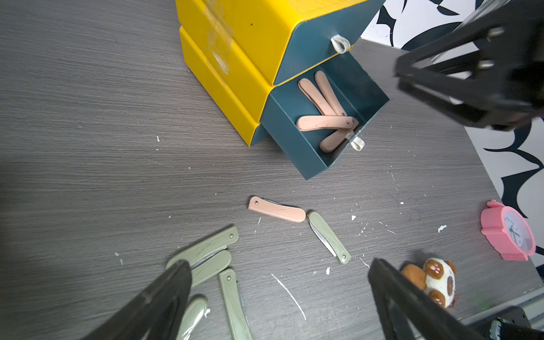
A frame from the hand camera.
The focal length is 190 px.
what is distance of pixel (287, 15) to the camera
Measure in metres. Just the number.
0.158
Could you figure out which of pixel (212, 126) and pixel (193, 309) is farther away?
pixel (212, 126)
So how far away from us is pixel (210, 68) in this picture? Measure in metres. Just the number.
0.298
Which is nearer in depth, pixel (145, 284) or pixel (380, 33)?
pixel (145, 284)
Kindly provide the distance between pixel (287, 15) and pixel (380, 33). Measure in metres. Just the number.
0.670
